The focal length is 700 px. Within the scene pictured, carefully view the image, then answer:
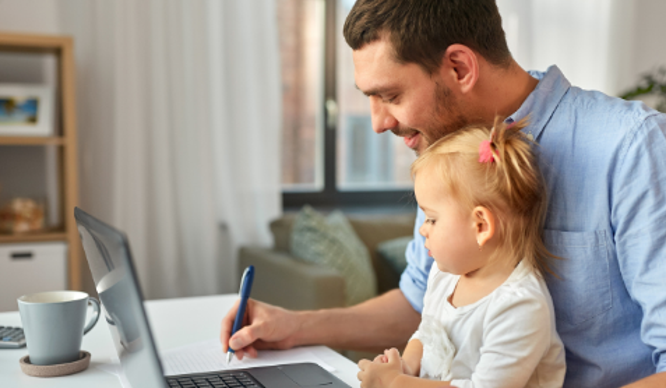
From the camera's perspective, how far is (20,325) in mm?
1283

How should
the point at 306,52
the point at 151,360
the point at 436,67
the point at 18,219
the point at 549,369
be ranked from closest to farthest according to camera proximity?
the point at 151,360, the point at 549,369, the point at 436,67, the point at 18,219, the point at 306,52

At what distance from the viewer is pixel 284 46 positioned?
3635mm

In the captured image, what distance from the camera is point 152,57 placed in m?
3.12

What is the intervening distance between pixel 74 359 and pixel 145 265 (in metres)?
2.15

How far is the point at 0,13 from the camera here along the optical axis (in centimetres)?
295

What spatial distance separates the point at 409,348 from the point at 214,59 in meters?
2.43

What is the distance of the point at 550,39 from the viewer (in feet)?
13.3

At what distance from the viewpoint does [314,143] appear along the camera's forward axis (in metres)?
3.75

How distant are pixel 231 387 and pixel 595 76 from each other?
375cm

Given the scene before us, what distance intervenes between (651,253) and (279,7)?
3002 millimetres

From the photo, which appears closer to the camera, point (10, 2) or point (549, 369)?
point (549, 369)

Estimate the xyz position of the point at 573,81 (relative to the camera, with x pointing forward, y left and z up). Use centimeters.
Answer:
(405, -139, 65)

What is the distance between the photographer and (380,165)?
12.7ft

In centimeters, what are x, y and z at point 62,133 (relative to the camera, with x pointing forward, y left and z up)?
(304, 114, 26)

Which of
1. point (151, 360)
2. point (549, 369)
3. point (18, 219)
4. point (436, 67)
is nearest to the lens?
point (151, 360)

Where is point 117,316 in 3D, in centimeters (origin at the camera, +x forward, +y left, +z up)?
(76, 23, -13)

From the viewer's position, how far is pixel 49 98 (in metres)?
2.85

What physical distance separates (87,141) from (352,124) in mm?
1365

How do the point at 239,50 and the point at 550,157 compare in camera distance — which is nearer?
the point at 550,157

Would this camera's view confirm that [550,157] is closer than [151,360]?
No

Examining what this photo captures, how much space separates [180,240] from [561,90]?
248 centimetres

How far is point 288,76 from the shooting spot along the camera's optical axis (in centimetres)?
366
